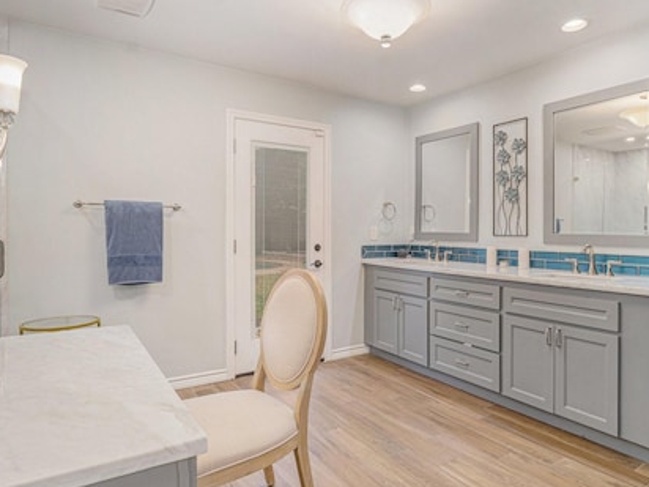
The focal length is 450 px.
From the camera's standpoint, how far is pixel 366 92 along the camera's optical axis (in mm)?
4034

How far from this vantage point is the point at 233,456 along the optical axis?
1474mm

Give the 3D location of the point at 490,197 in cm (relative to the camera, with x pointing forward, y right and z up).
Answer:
(364, 139, 38)

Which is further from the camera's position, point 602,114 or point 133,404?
point 602,114

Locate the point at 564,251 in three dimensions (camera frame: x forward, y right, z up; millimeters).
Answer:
(3086, 1721, -53)

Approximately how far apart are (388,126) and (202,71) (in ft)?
6.08

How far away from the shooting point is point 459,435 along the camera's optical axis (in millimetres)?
2551

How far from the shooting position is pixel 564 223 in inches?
121

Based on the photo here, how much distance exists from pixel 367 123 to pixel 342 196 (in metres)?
0.77

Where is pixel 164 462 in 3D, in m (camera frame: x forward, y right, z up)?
(0.79, -0.27, -0.37)

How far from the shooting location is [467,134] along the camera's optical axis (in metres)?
3.84

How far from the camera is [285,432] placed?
1.65m

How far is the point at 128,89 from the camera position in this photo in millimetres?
3112

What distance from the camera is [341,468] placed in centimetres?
222

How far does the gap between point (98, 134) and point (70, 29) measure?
659mm

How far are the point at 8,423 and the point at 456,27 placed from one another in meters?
2.85

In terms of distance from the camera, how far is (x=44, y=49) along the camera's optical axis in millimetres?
2857

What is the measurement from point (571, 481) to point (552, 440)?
16.9 inches

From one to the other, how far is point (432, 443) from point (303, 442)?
1.04 metres

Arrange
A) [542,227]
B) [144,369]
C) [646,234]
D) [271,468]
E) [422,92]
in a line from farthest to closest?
[422,92] > [542,227] > [646,234] > [271,468] > [144,369]

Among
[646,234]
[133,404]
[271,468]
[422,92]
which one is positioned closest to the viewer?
[133,404]

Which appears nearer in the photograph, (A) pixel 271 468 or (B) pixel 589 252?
(A) pixel 271 468
